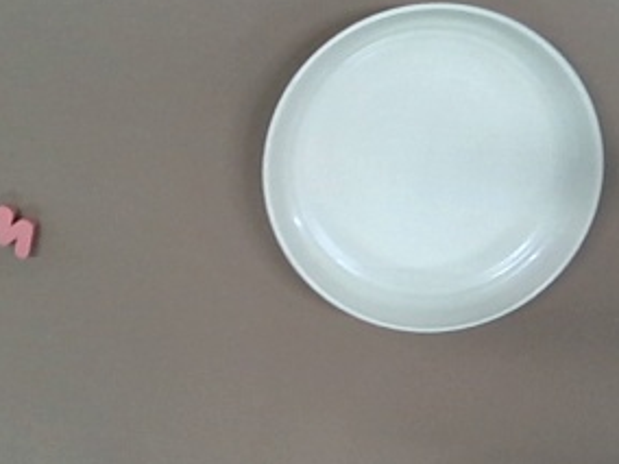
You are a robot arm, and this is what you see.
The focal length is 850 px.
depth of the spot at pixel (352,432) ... 58 centimeters
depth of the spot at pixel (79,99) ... 51 centimeters
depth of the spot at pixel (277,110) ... 48 centimeters
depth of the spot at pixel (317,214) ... 52 centimeters
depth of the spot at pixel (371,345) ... 56 centimeters
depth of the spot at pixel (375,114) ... 50 centimeters
